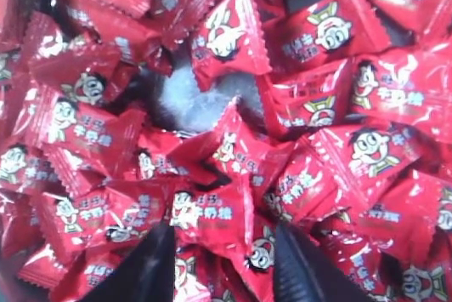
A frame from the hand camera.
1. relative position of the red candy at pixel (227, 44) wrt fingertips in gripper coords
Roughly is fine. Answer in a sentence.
The gripper-frame move from the fingertips to the red candy at pixel (227, 44) is 0 cm right, 5 cm up and 5 cm forward.
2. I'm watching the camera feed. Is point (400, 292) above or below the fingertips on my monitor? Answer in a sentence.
In the picture, point (400, 292) is below the fingertips.
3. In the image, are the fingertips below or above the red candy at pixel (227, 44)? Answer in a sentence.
The fingertips appear below the red candy at pixel (227, 44) in the image.
